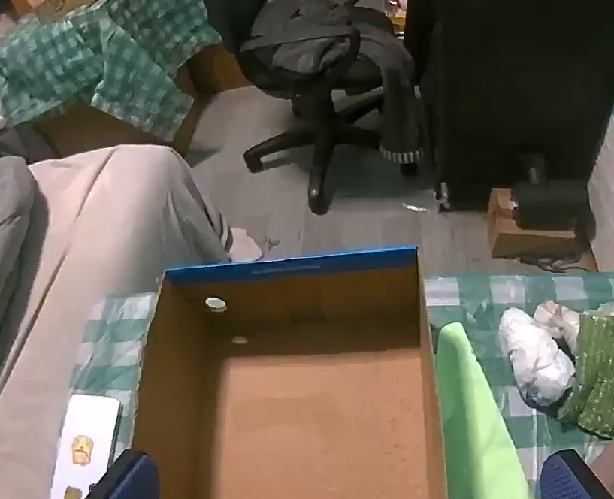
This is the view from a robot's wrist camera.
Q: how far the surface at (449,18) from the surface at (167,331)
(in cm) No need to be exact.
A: 88 centimeters
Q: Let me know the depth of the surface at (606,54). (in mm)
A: 878 millimeters
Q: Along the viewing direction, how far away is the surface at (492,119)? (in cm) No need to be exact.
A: 111 centimeters
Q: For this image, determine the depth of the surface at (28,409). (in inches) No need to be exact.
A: 31 inches
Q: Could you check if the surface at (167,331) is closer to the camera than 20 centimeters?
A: no
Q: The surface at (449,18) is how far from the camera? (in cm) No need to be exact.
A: 90 centimeters
